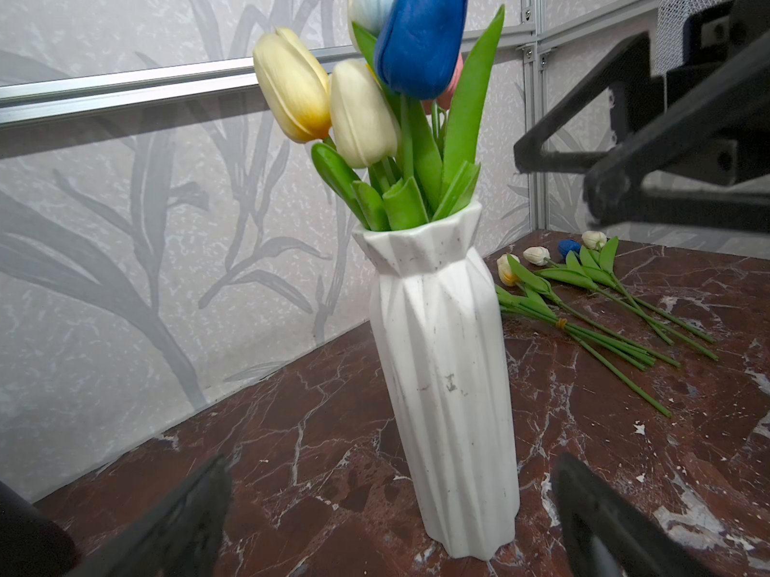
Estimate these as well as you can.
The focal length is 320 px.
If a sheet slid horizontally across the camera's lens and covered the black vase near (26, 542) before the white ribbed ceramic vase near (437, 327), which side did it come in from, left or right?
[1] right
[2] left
2
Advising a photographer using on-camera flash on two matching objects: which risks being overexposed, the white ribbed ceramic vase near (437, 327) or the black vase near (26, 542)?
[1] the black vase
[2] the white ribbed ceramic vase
2
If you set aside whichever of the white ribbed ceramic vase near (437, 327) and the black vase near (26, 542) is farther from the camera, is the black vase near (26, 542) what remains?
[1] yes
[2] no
2
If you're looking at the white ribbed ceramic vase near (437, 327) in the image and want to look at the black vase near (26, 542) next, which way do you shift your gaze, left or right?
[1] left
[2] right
1
